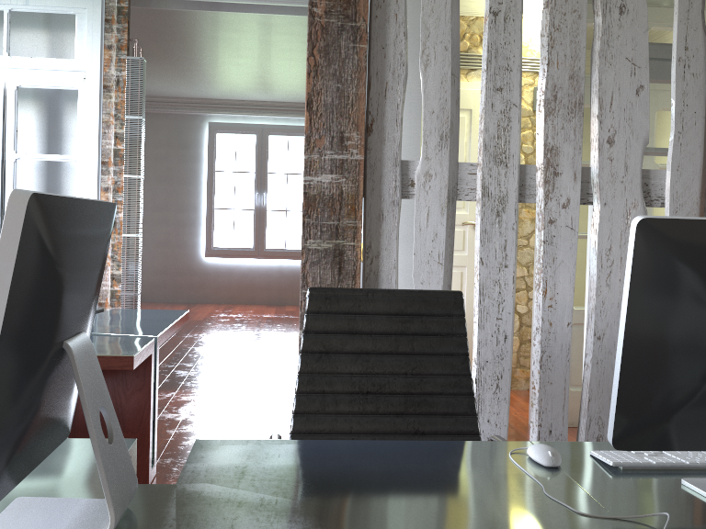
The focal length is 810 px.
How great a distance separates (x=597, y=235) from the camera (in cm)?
252

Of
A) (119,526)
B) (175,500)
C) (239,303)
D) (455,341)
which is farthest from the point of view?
(239,303)

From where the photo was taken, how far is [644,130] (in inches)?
99.1

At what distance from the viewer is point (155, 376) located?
148 inches

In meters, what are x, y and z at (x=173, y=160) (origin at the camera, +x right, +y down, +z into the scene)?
(-2.64, -1.54, 11.98)

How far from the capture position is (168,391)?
5.73m

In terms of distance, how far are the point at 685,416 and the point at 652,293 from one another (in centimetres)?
23

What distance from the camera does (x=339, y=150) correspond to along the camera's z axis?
7.90ft

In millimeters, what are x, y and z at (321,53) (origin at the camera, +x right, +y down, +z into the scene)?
(-94, -623, 2389)

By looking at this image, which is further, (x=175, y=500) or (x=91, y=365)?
(x=175, y=500)

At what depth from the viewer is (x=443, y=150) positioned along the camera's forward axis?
8.12ft

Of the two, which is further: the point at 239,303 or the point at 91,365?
the point at 239,303

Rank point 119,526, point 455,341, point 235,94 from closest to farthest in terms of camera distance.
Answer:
point 119,526 → point 455,341 → point 235,94

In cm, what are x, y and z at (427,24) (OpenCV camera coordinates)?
(22, -73, 245)

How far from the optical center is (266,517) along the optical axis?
4.14ft

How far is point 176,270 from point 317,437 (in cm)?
1032

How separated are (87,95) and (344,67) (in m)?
3.58

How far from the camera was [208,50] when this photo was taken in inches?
334

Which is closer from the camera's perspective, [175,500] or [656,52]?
[175,500]

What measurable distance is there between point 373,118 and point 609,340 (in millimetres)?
1008

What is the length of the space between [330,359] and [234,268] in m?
10.2

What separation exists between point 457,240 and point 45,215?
5.14m

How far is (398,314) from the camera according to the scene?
2145 millimetres
